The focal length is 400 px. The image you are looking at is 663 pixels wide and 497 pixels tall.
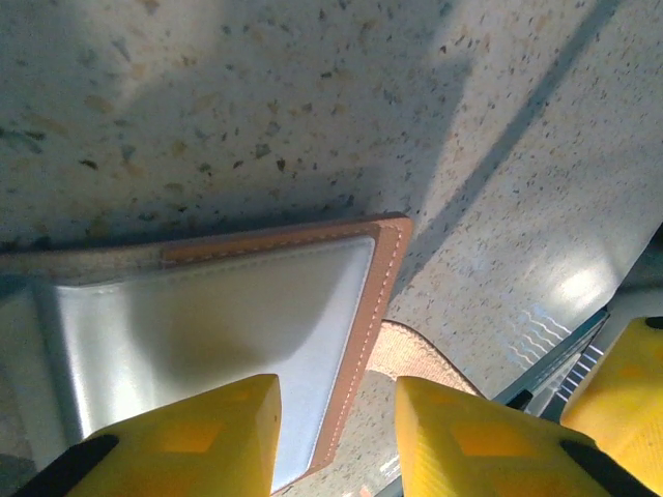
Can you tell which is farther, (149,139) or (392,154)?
(392,154)

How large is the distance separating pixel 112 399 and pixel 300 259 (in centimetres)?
4.2

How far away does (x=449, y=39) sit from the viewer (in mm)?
91

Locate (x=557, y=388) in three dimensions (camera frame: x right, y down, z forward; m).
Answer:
(0.359, 0.223, 0.633)

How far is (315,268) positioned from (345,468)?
158mm

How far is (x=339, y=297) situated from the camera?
95mm

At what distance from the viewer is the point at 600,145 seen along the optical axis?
190 mm

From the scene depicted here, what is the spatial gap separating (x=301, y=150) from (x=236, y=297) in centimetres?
3.2

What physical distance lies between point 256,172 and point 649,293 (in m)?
0.623

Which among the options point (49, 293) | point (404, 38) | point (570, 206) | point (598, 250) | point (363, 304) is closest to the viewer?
point (49, 293)

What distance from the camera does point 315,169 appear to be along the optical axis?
8.6 cm

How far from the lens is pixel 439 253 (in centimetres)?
14.3

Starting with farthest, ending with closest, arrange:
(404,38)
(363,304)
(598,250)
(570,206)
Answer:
(598,250), (570,206), (363,304), (404,38)

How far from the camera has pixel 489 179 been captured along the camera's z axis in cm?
13.8

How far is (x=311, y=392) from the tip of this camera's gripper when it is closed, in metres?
0.021

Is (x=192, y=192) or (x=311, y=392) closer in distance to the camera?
(x=192, y=192)

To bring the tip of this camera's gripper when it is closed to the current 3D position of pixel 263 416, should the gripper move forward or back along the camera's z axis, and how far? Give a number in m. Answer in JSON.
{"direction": "back", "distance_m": 0.017}

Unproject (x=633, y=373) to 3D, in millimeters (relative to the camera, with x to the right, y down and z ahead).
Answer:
(74, 31, 98)

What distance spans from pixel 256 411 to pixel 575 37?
0.141m

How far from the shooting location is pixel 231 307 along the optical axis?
76 mm

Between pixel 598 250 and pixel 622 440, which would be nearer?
pixel 622 440

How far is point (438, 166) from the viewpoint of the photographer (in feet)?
0.376

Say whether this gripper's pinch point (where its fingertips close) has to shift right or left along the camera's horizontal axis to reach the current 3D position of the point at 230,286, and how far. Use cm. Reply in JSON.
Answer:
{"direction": "left", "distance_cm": 2.0}

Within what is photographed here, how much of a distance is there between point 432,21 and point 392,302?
0.285 ft

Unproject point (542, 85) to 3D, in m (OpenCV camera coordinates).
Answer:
(0.067, -0.052, 0.127)

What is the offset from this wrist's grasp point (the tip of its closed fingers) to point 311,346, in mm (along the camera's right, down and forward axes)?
(-6, -10, 6)

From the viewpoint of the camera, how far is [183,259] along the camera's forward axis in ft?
0.219
